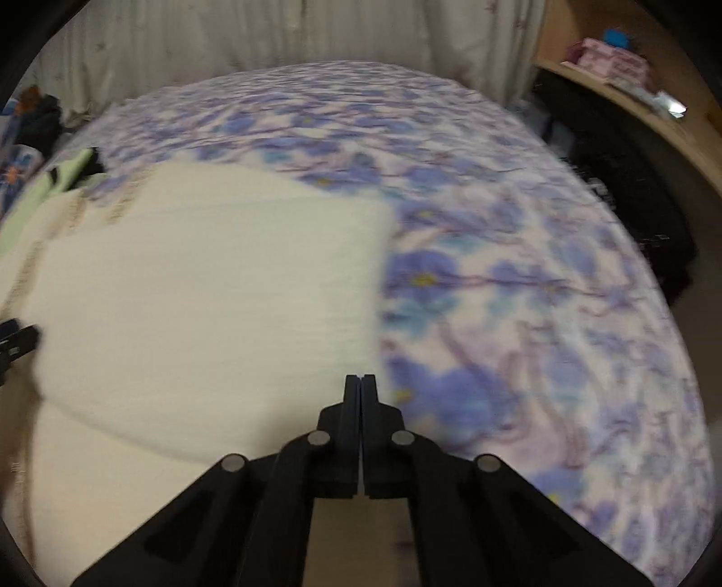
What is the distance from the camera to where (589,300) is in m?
0.19

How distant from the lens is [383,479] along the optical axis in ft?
0.21

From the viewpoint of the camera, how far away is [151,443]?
0.308 feet

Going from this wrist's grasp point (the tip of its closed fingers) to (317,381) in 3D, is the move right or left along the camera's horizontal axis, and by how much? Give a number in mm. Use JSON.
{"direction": "left", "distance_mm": 21}

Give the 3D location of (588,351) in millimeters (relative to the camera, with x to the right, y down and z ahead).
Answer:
(172, 31, 157)

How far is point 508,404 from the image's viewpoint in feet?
0.43

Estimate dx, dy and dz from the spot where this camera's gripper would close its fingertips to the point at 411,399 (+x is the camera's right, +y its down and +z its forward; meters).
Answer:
(0.024, 0.009, 0.007)

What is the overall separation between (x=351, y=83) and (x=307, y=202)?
0.50 meters

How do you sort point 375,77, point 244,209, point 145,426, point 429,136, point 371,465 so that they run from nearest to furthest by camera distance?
point 371,465 → point 145,426 → point 244,209 → point 429,136 → point 375,77

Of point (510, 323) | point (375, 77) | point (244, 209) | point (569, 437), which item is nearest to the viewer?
point (569, 437)

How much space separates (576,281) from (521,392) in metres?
0.14

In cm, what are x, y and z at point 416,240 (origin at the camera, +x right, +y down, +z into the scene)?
(4.1, -5.3, 20.2)

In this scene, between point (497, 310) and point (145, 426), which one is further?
point (497, 310)

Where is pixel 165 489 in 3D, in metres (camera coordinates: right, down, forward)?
(-0.091, 0.083, 0.083)

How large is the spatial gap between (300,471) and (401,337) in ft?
0.35

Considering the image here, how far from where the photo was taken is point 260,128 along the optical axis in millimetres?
300

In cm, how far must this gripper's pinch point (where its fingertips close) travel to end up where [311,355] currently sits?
3.0

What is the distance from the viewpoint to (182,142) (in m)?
0.28

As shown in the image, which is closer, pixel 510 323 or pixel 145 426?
pixel 145 426

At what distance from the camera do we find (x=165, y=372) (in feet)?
0.37

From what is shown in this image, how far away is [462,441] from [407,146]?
31.8cm

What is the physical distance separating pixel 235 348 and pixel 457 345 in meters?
0.12

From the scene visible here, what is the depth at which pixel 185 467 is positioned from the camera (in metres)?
0.09

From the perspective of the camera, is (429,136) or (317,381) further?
(429,136)

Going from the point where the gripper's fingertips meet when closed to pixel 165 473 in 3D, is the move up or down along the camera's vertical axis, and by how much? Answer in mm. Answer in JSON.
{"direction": "down", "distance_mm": 40}

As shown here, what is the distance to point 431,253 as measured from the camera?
19.5 cm

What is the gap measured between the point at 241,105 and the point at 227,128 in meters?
0.11
